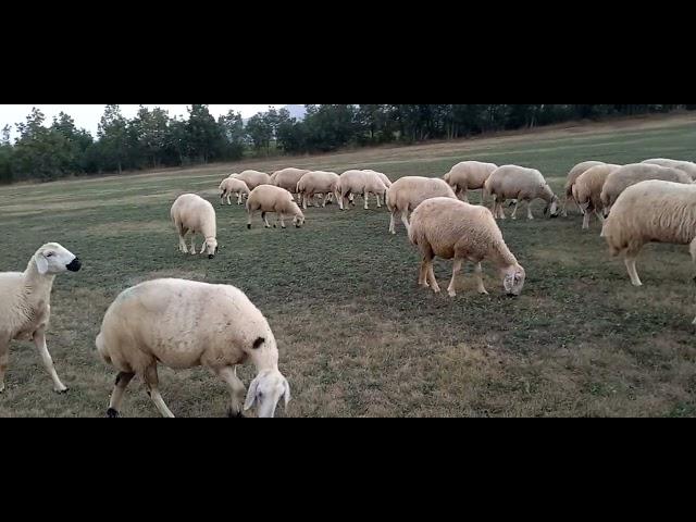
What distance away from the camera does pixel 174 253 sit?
41.1ft

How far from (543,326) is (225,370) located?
4734 mm

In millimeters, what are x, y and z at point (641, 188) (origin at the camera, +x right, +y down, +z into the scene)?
(5199, -1283, 7832)

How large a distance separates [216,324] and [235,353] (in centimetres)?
35

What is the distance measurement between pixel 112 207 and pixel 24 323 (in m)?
20.2

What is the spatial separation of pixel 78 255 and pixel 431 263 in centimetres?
1080

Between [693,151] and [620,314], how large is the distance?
21.7 metres

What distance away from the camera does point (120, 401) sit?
4938mm

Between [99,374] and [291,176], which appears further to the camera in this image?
[291,176]

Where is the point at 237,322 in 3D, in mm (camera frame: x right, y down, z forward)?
(-1098, 611, 4391)

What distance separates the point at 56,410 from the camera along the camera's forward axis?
204 inches

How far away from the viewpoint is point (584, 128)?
145 feet

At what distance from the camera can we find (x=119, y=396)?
16.0 ft

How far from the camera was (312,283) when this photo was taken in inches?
370

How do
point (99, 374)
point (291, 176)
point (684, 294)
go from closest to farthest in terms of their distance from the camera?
point (99, 374), point (684, 294), point (291, 176)

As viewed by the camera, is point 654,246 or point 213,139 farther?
point 213,139

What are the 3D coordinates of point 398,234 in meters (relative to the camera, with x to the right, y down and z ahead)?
(1.54, -0.81, 13.42)

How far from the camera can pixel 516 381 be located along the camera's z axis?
5.28 m

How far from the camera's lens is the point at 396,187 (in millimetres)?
12984

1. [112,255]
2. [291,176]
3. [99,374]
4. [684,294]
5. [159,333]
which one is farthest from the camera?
[291,176]

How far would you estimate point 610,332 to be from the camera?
6352 millimetres

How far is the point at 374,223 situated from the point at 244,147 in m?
42.6

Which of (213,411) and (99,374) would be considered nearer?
(213,411)
